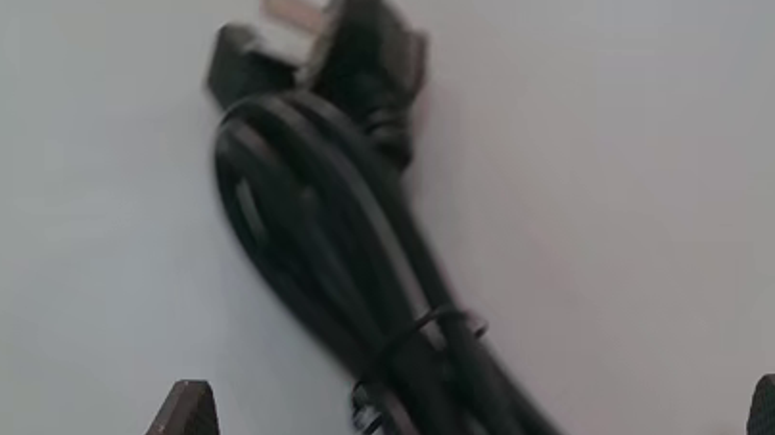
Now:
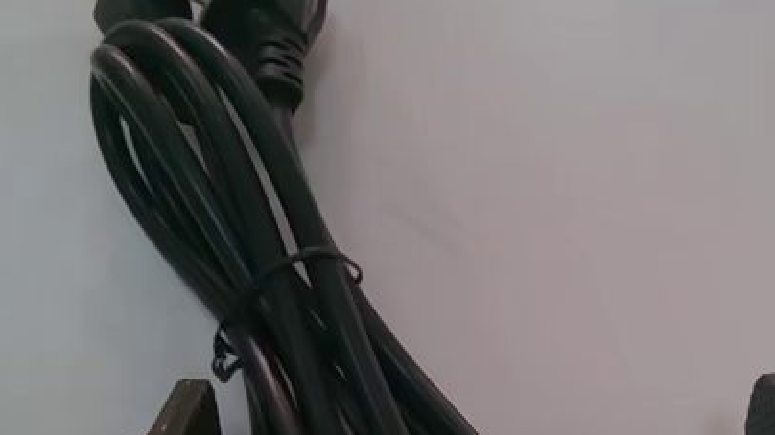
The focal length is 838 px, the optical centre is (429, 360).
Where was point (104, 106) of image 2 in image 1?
[228, 176]
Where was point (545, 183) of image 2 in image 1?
[648, 220]
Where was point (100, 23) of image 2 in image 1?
[216, 94]
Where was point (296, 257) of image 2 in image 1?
[428, 317]
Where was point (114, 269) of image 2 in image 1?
[239, 324]
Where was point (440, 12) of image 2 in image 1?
[532, 58]
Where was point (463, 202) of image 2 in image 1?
[568, 243]
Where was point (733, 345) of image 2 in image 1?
out of view
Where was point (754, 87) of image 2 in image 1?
out of view
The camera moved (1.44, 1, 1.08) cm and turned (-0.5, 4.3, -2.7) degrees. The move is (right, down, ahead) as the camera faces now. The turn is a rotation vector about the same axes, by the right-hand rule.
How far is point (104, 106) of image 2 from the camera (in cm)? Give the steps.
Match in image 1: (228, 176)
Lens distortion: small
Corrected for the turn = (228, 176) rotated by (0.5, -4.3, 2.7) degrees = (169, 153)
Parallax in x = 169 − 104 = 65 px
Pixels from centre = 169 − 429 = -260 px
Depth = (focal length × move right − pixels from centre × move ahead) / parallax = (838 × 1.44 − (-260) × 1.08) / 65 = (1206.72 − (-280.8)) / 65 = 1487.52 / 65 = 22.9 cm
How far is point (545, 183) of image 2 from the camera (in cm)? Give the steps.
Match in image 1: (648, 220)
Lens distortion: small
Corrected for the turn = (648, 220) rotated by (0.5, -4.3, 2.7) degrees = (589, 224)
Parallax in x = 589 − 545 = 44 px
Pixels from centre = 589 − 429 = 160 px
Depth = (focal length × move right − pixels from centre × move ahead) / parallax = (838 × 1.44 − 160 × 1.08) / 44 = (1206.72 − 172.8) / 44 = 1033.92 / 44 = 23.5 cm
